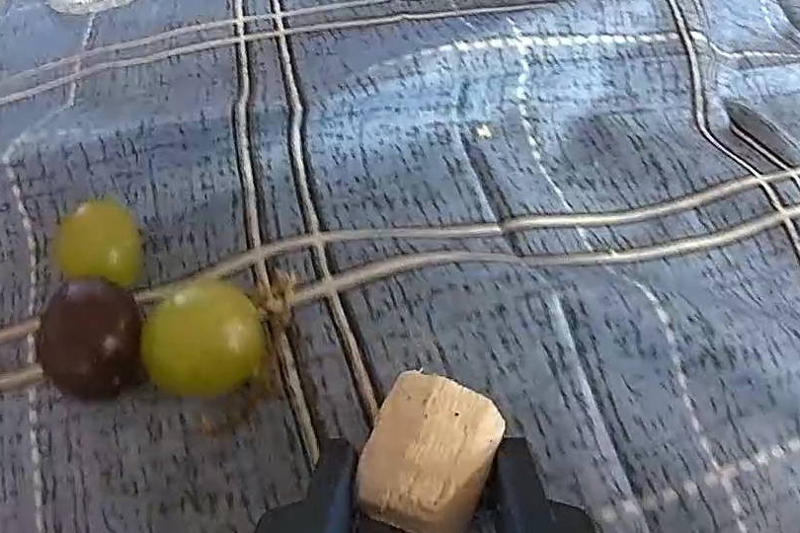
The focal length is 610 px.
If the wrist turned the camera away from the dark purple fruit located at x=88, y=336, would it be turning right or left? right
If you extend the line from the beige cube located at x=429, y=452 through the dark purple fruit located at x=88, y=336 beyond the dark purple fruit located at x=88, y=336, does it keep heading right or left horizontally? left
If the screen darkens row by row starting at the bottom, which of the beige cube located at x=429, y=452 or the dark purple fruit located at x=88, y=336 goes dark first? the beige cube
